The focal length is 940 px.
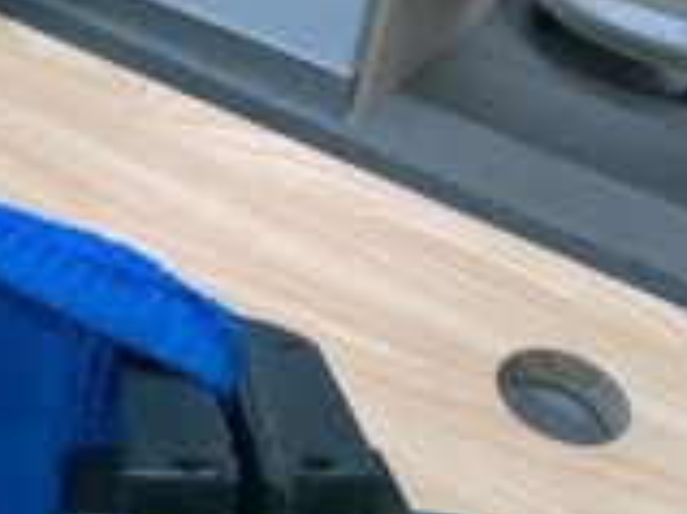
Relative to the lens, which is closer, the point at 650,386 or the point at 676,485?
the point at 676,485

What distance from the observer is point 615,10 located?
1914 millimetres

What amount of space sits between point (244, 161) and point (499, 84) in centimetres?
145.0

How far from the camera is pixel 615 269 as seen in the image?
147.0cm

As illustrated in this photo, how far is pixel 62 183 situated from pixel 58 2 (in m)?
1.520

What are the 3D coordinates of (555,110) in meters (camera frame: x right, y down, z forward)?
(0.356, -0.254, 1.807)

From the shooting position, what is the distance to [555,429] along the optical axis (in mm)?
367

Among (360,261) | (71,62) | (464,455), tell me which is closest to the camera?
(464,455)

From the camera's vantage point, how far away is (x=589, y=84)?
1.905 metres

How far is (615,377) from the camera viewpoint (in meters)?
0.396

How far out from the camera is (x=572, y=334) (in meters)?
0.411

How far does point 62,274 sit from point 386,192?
1.221 ft

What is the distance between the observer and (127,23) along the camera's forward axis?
177.8cm

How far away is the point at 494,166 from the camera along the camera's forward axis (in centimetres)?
162.9

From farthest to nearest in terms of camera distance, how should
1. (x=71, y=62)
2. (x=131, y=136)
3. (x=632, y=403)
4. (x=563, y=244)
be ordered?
(x=563, y=244)
(x=71, y=62)
(x=131, y=136)
(x=632, y=403)

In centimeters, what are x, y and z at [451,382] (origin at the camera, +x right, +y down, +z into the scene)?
(3.9, 4.8, 37.3)

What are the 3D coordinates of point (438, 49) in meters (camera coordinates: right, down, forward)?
(0.163, -0.384, 1.876)

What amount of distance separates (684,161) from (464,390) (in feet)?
4.847

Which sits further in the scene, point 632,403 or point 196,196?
point 196,196

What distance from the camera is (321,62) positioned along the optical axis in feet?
5.418

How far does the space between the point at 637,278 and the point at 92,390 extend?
1.419 meters

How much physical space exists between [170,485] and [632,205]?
160.0 centimetres

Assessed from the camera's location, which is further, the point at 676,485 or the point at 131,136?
the point at 131,136
